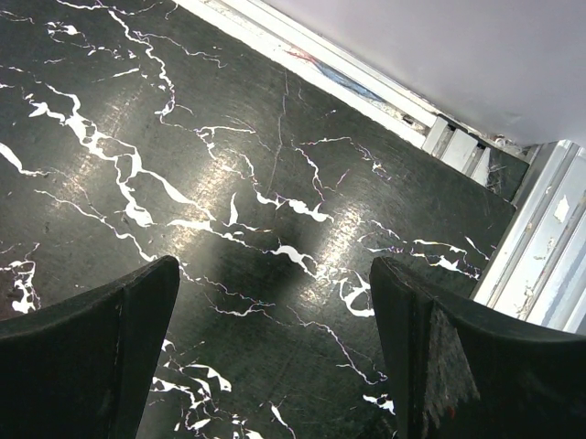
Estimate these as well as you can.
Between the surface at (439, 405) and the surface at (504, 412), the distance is 2 cm.
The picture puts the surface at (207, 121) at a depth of 25 cm.
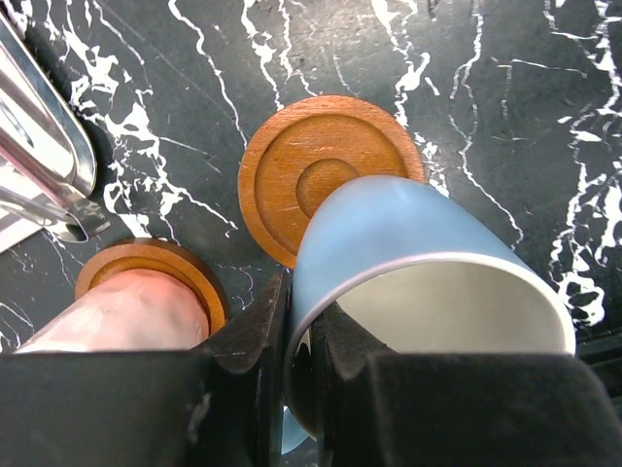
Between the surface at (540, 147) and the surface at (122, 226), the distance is 26 cm.
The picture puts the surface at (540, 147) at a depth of 21 cm.
